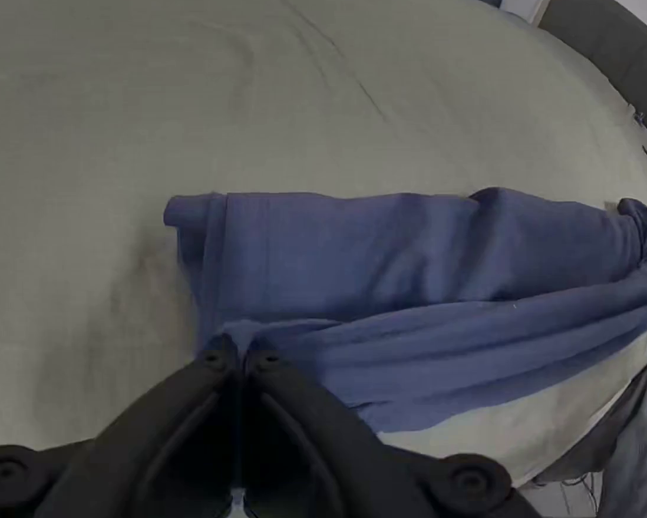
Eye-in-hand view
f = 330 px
Q: Need the farther of the spot at pixel 55,17 and the spot at pixel 200,422 from the camera.
A: the spot at pixel 55,17
Q: In the actual world, the spot at pixel 14,437 is how far from the spot at pixel 200,422 in cm?
A: approximately 11.5 centimeters
Q: Kindly provide the distance between the spot at pixel 363,330 and the spot at pixel 363,20. (in cm)
A: approximately 41.6 centimeters
Q: Can you tell how far the spot at pixel 363,20 is from the camera in cm?
A: approximately 37.5 centimeters
Q: How far off is the spot at pixel 363,330 from whoever took this picture in cm?
A: approximately 14.8 centimeters
Q: Relative to the camera, is the spot at pixel 433,61 nearer than the spot at pixel 14,437? Yes or no?
A: no
Q: the camera and the spot at pixel 115,189 less than 8 centimeters apart? Yes or no?
A: no
Q: What is the direct line distance between the spot at pixel 433,61 and the spot at pixel 55,17 in cm?
A: approximately 46.8 centimeters
